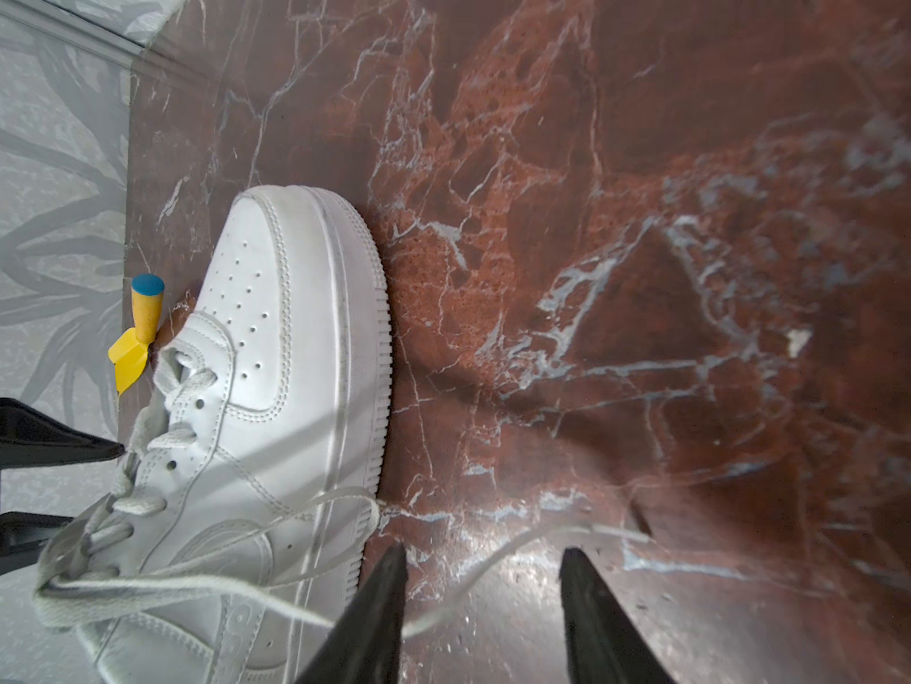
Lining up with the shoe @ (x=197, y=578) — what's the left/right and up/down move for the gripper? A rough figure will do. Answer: left by 106 millimetres and down by 53 millimetres
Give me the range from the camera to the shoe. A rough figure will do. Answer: 147 millimetres
